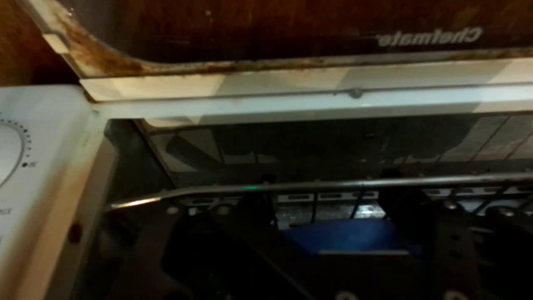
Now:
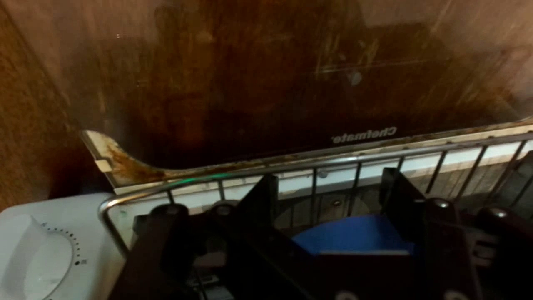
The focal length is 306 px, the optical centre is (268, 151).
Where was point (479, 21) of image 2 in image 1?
out of view
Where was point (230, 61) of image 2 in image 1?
out of view
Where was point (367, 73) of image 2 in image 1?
out of view
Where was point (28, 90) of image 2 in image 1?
out of view
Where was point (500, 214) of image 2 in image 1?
on the gripper
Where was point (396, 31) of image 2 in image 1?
out of view
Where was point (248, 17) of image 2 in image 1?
out of view
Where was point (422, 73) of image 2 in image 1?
out of view
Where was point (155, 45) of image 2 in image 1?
out of view
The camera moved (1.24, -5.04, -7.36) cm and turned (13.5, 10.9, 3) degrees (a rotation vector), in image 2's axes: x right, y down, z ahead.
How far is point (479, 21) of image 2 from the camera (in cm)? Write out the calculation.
Match in image 1: out of view, so can't triangulate
Depth ≈ 16.6 cm
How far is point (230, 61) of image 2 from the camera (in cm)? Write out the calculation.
Match in image 1: out of view, so can't triangulate
Depth ≈ 15.6 cm
